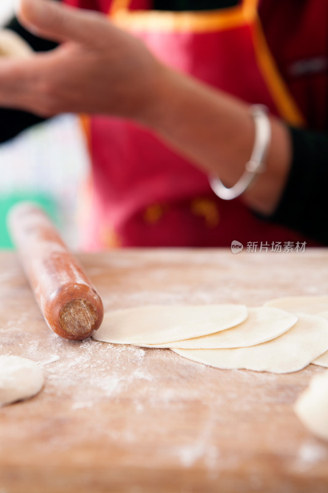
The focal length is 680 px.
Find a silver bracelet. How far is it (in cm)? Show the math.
Pixel: (255, 156)
Edges: (229, 199), (267, 109)
Size in the image = sqrt((267 - 229)**2 + (199 - 109)**2) = 98 px
Real size ~ 7.4 cm
Distance from the camera = focal length * real size / size in the image = 680 * 7.4 / 98 = 51.3 cm
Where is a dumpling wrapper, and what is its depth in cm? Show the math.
Pixel: (242, 332)
Edges: (140, 344), (296, 317)
Size in the image = sqrt((296 - 140)**2 + (344 - 317)**2) = 158 px
Real size ~ 8.0 cm
Distance from the camera = focal length * real size / size in the image = 680 * 8.0 / 158 = 34.4 cm
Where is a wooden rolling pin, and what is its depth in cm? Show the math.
Pixel: (55, 275)
Edges: (16, 204), (88, 336)
Size in the image = sqrt((88 - 16)**2 + (336 - 204)**2) = 150 px
Real size ~ 7.7 cm
Distance from the camera = focal length * real size / size in the image = 680 * 7.7 / 150 = 34.9 cm
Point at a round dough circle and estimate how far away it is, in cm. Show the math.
Pixel: (167, 323)
Edges: (92, 335), (247, 313)
Size in the image = sqrt((247 - 92)**2 + (335 - 313)**2) = 157 px
Real size ~ 8.1 cm
Distance from the camera = focal length * real size / size in the image = 680 * 8.1 / 157 = 35.1 cm
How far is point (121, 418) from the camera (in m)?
0.286
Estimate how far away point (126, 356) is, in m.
0.328
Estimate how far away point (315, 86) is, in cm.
58.4
